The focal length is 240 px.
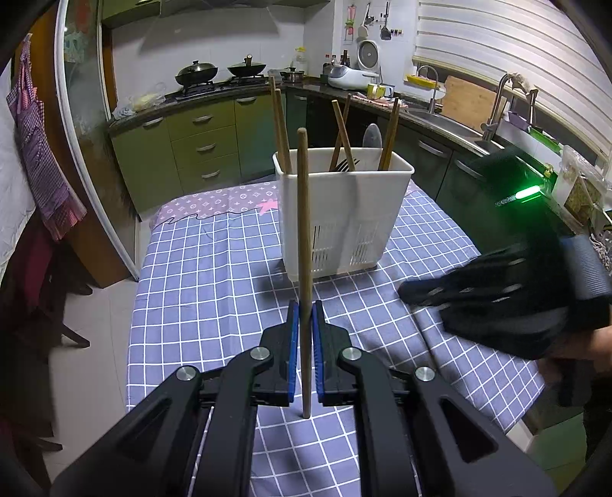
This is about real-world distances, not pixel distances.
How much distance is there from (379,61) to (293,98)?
67.9 cm

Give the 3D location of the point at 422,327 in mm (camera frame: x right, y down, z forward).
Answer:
(154, 100, 267)

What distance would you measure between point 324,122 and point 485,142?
0.926 meters

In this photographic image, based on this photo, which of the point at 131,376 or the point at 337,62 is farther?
the point at 337,62

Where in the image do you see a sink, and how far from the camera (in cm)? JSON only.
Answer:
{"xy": [448, 122], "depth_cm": 89.8}

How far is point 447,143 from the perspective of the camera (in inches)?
27.19

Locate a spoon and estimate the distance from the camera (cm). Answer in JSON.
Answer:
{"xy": [373, 136], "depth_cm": 25.1}

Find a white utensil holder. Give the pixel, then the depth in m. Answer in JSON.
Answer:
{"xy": [344, 214], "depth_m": 0.244}

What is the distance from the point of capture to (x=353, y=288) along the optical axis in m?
0.310

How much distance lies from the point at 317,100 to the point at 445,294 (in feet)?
4.658

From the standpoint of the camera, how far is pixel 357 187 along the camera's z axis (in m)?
0.220

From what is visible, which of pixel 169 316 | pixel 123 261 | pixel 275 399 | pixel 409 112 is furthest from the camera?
pixel 123 261

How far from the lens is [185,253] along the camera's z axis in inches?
13.61

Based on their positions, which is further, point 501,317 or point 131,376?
point 131,376

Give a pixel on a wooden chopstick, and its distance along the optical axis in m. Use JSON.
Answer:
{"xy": [304, 237], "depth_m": 0.113}

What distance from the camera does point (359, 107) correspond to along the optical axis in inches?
38.30

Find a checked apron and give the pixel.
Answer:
(38, 153)

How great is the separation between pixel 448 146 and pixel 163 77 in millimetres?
2001

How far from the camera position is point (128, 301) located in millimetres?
1046

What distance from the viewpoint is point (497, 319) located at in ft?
0.324

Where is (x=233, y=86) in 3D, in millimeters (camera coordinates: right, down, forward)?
(-505, -1184, 1350)

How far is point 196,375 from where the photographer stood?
0.066m

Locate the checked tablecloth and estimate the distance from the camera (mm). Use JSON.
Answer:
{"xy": [210, 275], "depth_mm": 317}
